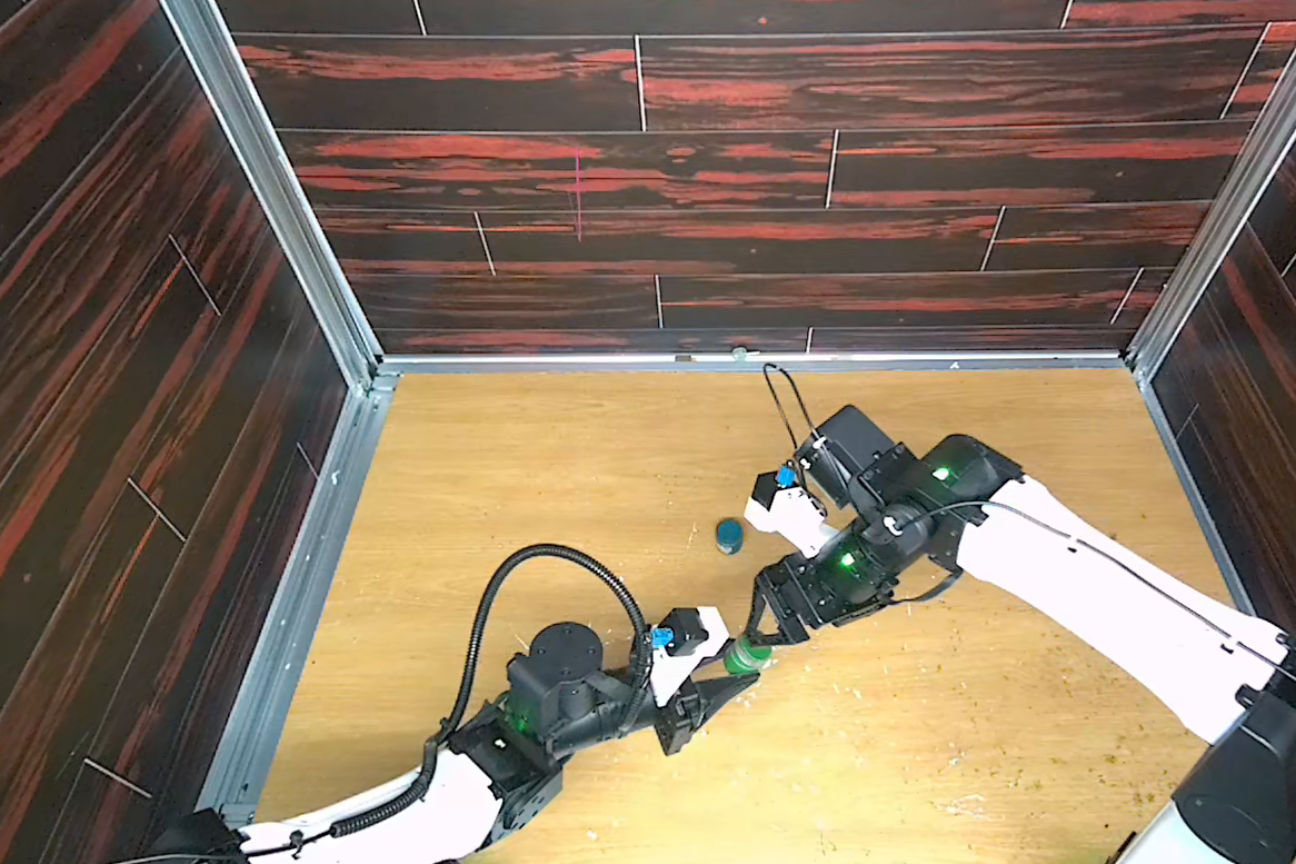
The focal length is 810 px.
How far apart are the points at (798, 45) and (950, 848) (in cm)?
84.4
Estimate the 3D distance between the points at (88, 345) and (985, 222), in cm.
98.7
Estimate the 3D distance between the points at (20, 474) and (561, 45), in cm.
64.0
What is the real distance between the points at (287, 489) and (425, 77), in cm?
54.6
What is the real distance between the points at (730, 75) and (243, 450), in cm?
70.6
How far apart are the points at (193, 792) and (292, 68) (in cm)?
79.5
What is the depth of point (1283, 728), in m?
0.420
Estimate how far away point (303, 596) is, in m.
1.017
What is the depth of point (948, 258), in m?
1.114
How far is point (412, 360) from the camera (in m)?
1.265
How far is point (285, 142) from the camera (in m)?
0.972
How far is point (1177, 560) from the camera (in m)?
1.027
